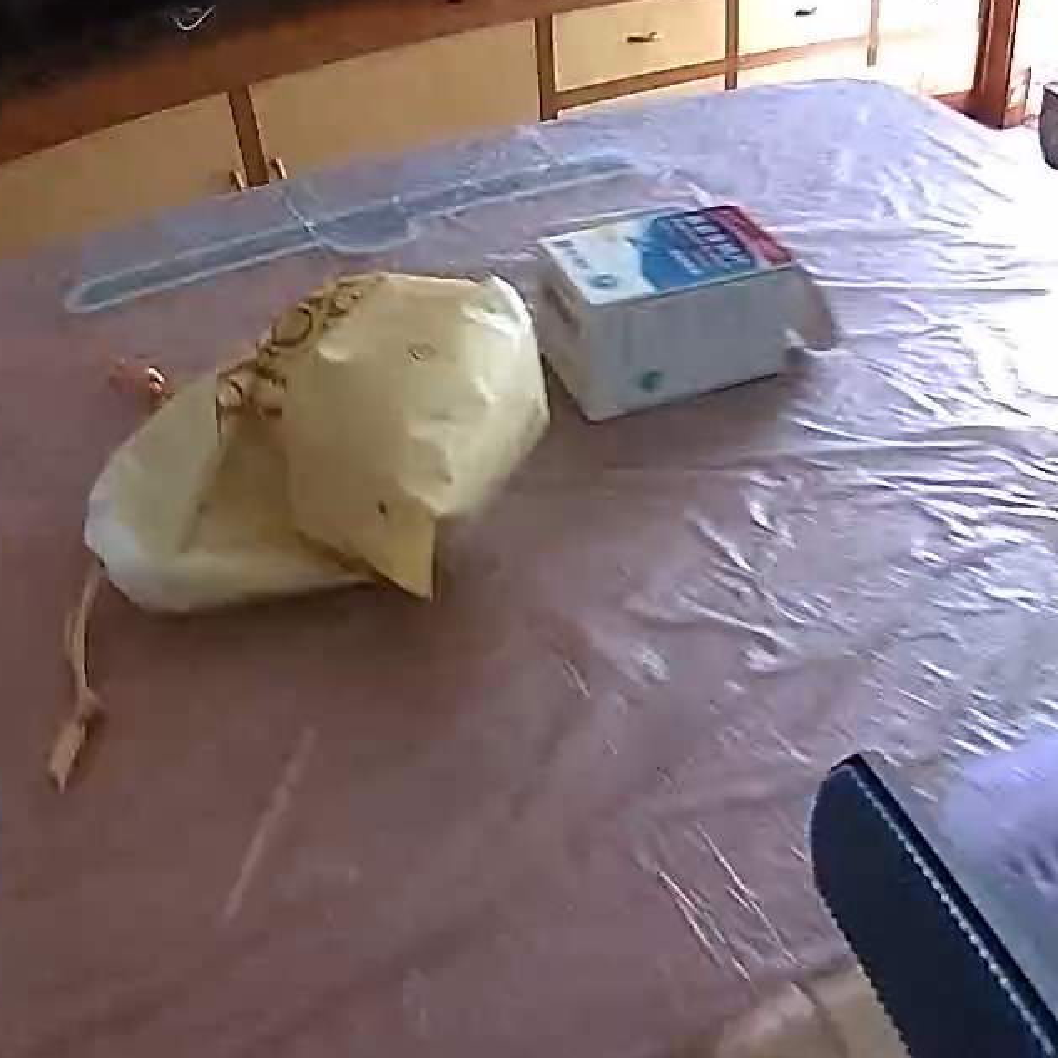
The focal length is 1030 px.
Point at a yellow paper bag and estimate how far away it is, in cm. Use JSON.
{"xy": [388, 403], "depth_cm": 23.9}
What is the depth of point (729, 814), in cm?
21.3
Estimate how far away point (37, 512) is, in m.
0.319
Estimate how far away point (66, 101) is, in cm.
155.1
